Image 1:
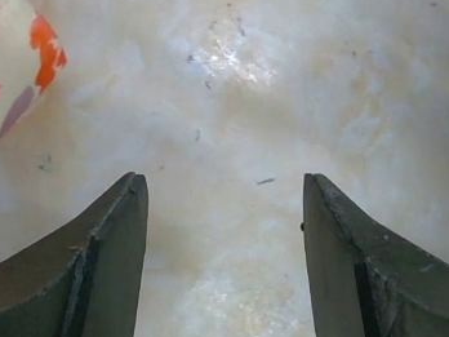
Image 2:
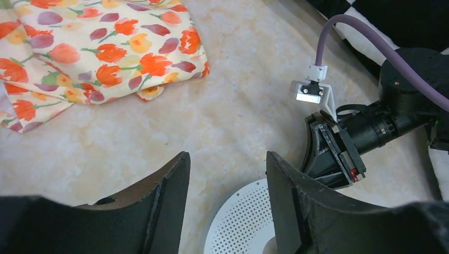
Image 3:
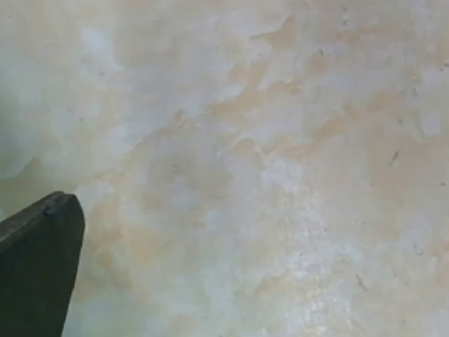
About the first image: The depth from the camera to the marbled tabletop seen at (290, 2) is two hundred twenty-six millimetres.
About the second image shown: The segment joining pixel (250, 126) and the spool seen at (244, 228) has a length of one hundred sixty-seven millimetres.
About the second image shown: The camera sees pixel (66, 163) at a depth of three hundred thirty millimetres.
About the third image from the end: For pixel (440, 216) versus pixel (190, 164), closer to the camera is pixel (190, 164).
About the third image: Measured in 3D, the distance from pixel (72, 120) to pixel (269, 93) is one hundred millimetres.
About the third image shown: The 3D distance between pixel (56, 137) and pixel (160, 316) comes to ninety-seven millimetres.
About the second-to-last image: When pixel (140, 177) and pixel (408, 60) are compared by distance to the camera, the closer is pixel (408, 60).
